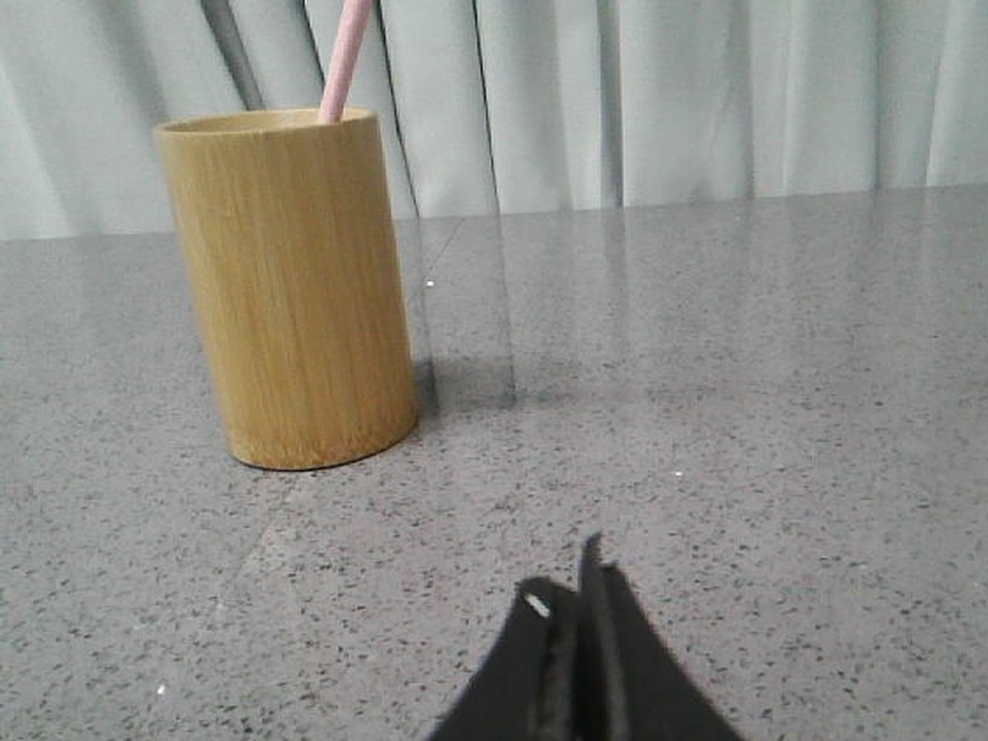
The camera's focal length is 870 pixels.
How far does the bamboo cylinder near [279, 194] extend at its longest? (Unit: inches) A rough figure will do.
I'd guess 6 inches.
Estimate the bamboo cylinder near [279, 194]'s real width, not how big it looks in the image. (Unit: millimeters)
I'd estimate 76 millimeters.
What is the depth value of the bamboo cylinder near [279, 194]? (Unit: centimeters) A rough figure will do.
Maybe 30 centimeters.
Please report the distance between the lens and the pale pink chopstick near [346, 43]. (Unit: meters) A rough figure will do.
Depth: 0.29 meters.
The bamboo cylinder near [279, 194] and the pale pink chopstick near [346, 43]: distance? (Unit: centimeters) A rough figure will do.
Estimated: 6 centimeters.
